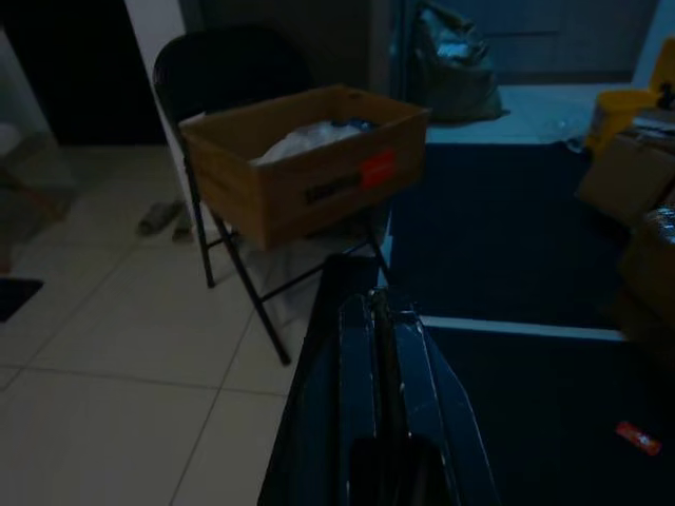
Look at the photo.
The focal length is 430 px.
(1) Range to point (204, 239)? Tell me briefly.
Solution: Depth: 123.0 centimetres.
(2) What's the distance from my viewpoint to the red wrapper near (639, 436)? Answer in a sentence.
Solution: The camera is 87.7 centimetres from the red wrapper near (639, 436).
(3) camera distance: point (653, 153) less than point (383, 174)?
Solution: Nope
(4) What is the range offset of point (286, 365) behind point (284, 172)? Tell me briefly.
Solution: Just about 33.6 centimetres.
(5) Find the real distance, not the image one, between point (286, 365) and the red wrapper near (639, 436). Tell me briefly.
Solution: Approximately 77.6 centimetres.
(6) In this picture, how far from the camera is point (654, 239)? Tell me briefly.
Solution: 92.1 centimetres, roughly.
